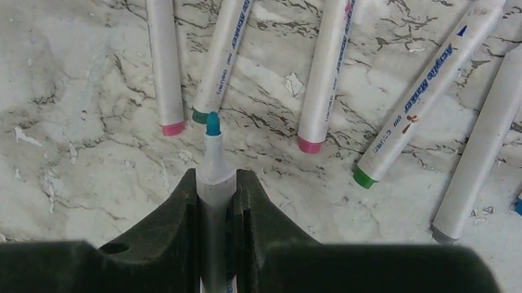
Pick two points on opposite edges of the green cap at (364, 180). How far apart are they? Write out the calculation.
Real size ≈ 1.1 cm
Opposite edges: (353, 171), (371, 186)
Apparent size = √((371 − 353)² + (186 − 171)²) = 23 px
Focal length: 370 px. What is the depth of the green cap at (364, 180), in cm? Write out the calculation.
Distance = focal length × real size / apparent size = 370 × 1.1 / 23 = 17.7 cm
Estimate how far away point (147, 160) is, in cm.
20.1
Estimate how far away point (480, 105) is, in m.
0.163
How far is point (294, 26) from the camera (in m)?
0.168
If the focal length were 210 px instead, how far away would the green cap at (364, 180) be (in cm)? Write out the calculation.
Distance = focal length × real size / apparent size = 210 × 1.1 / 23 = 10.0 cm
